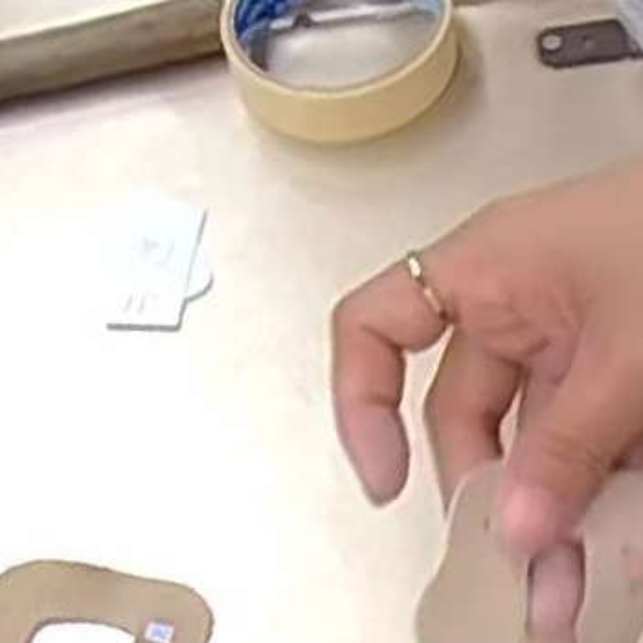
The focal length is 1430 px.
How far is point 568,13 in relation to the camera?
546 mm

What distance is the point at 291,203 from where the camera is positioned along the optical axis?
0.514m

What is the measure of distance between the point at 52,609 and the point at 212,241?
14.1 centimetres

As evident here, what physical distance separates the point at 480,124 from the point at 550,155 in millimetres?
31

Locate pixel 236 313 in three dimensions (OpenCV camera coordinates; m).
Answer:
(-0.028, -0.003, 0.488)

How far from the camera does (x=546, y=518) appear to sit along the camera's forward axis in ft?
1.051

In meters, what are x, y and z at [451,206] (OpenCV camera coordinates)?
(0.045, -0.040, 0.498)

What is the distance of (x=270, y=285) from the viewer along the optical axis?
0.494 m

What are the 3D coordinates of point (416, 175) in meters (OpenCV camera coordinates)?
(0.034, -0.052, 0.511)

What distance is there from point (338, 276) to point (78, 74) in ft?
0.437

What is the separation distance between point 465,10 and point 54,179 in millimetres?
170

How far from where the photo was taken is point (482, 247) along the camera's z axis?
0.322 m

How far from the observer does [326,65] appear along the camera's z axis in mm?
539

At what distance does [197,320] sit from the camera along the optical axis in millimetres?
488

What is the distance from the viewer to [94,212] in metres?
0.518

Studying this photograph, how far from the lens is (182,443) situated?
1.513 feet

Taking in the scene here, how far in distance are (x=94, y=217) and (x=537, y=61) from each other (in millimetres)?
173

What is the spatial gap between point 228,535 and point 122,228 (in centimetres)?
12.8
